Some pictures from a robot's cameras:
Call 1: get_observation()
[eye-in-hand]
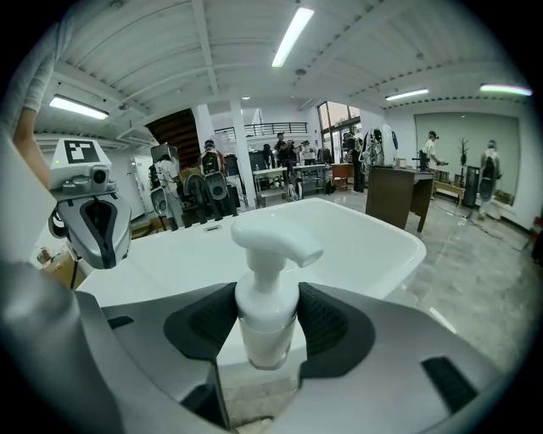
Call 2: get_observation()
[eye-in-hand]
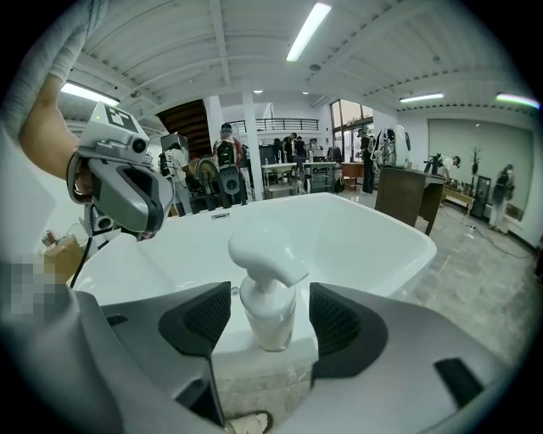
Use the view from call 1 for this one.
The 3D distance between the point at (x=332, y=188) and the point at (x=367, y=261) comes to 3.117 m.
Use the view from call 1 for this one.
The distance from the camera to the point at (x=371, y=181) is 1.020 m.
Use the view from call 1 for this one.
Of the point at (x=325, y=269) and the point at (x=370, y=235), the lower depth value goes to the point at (x=370, y=235).
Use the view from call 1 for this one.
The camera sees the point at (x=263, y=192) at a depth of 3.011 m.
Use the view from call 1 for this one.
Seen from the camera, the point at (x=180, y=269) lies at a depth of 0.724 m.
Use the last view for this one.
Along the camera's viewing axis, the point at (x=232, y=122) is 6.171 m out.
